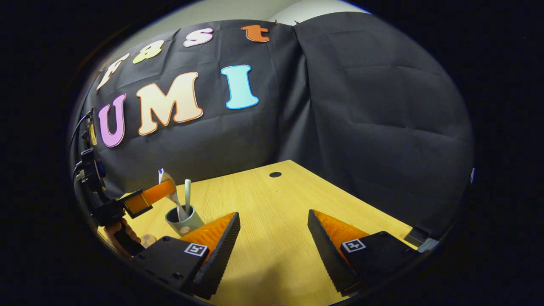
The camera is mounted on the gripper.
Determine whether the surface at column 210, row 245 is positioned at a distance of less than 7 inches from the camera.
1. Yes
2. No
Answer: 1.
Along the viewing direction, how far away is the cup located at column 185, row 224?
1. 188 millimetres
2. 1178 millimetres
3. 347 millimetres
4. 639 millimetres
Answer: 1.
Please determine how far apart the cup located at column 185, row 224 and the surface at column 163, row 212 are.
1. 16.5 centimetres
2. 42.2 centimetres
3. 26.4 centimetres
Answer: 3.
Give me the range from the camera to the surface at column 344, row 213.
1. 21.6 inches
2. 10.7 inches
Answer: 2.
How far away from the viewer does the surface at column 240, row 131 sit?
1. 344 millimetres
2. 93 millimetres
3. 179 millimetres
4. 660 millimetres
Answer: 4.
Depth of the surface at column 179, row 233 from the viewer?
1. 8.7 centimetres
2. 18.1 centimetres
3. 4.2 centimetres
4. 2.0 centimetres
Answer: 2.
